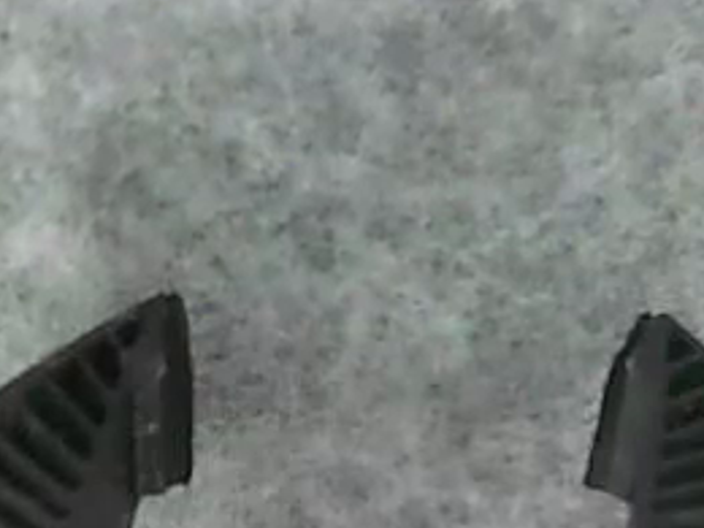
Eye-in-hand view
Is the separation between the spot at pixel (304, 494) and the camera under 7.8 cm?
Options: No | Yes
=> No
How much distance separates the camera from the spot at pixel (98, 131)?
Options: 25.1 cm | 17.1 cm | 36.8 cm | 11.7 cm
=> 11.7 cm
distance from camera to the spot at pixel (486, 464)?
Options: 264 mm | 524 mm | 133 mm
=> 133 mm
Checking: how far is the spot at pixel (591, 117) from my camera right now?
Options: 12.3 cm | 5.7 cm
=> 12.3 cm
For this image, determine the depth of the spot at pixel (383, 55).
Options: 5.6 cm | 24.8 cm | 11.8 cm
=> 11.8 cm
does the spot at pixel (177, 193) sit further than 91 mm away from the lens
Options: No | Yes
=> Yes
